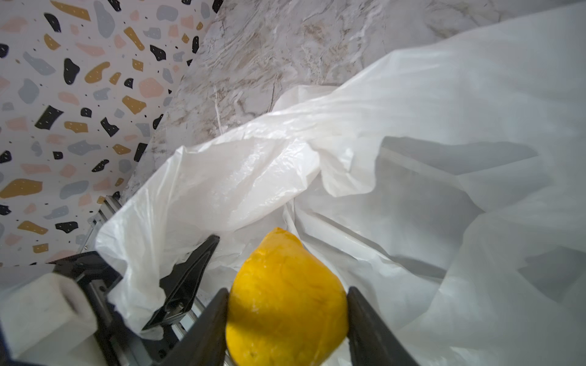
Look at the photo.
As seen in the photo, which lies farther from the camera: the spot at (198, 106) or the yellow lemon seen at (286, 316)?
The spot at (198, 106)

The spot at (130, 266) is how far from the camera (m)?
0.121 metres

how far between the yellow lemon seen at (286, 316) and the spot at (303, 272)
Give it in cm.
1.7 centimetres

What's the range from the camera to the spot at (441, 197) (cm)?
24.1 centimetres

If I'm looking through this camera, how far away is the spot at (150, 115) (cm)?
60.9 centimetres

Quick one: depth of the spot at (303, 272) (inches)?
3.5 inches

